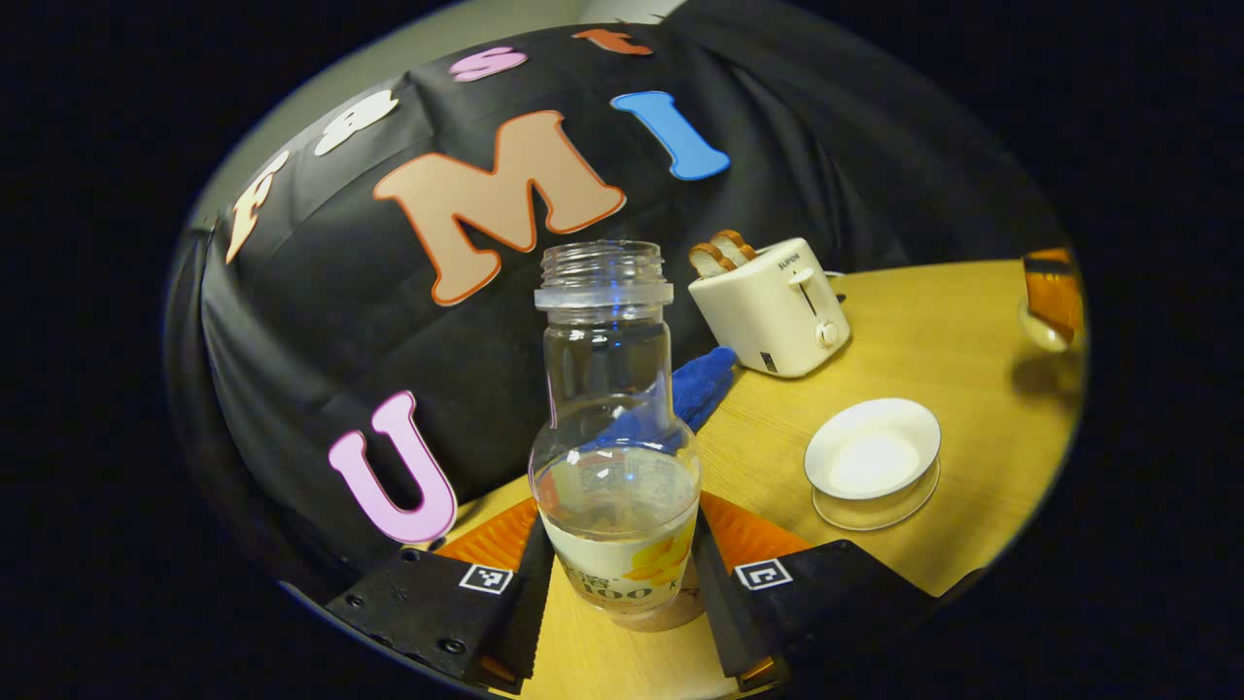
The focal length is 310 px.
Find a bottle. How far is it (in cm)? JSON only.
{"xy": [615, 458], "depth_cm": 8.1}
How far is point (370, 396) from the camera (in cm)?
42.0
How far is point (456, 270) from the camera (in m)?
0.426
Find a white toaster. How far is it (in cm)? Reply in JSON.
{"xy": [771, 309], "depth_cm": 30.9}
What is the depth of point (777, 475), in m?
0.214
